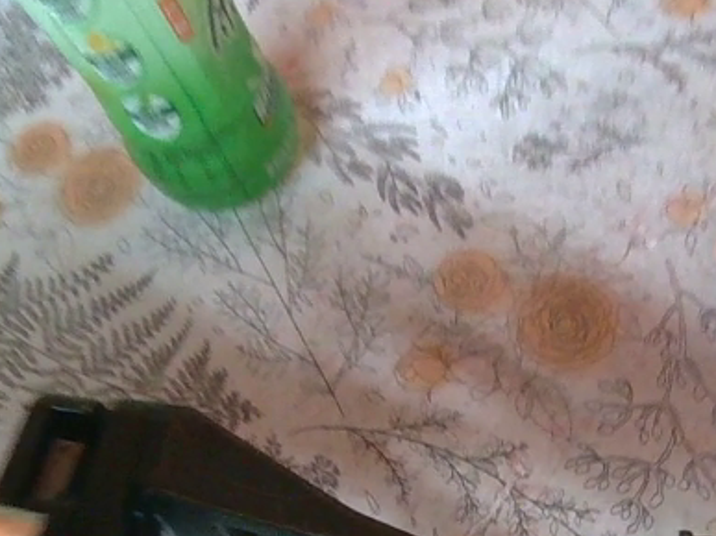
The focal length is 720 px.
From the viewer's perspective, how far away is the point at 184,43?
24.1cm

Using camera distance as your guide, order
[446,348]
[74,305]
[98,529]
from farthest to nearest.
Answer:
[74,305]
[446,348]
[98,529]

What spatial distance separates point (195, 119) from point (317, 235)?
68 millimetres

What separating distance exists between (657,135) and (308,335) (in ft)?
0.538

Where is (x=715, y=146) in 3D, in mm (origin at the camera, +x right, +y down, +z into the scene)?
(144, -49, 284)

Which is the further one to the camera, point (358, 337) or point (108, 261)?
point (108, 261)

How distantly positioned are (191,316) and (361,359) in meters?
0.074

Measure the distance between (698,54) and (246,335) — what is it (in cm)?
22.4

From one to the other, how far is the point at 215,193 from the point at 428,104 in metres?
0.100

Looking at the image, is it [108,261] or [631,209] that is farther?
[108,261]

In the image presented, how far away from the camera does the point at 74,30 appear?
225 mm

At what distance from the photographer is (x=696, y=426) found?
23.7cm

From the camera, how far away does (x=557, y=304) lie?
268 mm

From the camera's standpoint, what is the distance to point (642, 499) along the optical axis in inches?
9.08

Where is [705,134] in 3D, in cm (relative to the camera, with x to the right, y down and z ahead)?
(14.2, -5.5, 28.8)

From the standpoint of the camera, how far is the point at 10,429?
29.3cm

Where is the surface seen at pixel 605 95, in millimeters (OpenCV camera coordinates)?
(106, -73, 306)

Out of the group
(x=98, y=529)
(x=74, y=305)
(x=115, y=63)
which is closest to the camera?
(x=98, y=529)

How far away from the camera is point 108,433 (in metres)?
0.152

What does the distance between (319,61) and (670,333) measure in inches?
7.84

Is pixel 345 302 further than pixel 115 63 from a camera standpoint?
Yes

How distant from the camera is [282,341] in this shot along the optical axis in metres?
0.286

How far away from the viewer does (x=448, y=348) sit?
270 mm
